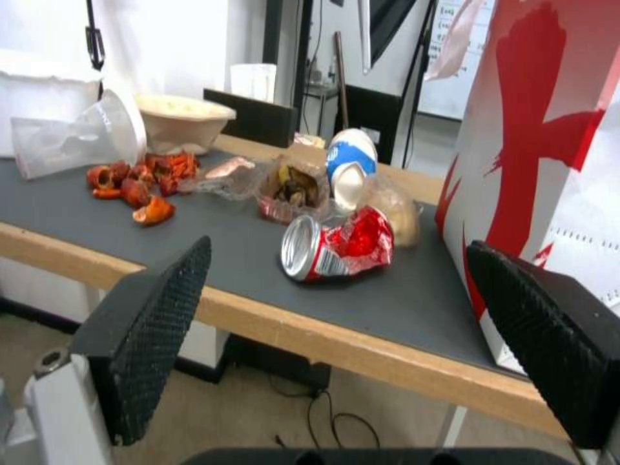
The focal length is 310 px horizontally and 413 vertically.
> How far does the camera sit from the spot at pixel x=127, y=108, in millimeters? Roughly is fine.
~436 mm
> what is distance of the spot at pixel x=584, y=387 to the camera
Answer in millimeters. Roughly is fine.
~72 mm
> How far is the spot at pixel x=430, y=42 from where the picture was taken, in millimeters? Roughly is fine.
~2369 mm
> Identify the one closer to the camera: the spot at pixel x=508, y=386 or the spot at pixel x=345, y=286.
The spot at pixel x=508, y=386
